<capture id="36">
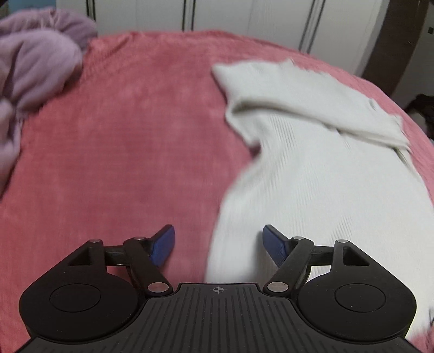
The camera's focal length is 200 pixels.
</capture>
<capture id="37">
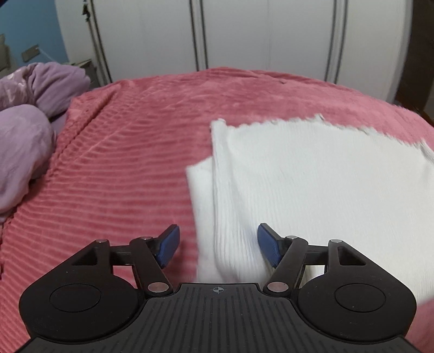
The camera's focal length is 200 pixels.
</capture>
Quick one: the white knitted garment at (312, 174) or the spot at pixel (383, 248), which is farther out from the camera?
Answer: white knitted garment at (312, 174)
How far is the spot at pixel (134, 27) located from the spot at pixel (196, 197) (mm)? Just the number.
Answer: 1342
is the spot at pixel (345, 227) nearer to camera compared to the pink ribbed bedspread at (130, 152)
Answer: Yes.
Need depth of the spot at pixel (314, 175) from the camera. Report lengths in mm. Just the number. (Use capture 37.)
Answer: 212
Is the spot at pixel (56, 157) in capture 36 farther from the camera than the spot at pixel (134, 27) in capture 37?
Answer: No.
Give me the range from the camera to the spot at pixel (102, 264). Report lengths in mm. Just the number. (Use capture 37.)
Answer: 70
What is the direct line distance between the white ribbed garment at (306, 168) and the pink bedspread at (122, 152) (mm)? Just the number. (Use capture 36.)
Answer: 214
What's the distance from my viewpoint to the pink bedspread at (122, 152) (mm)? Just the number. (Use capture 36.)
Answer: 217
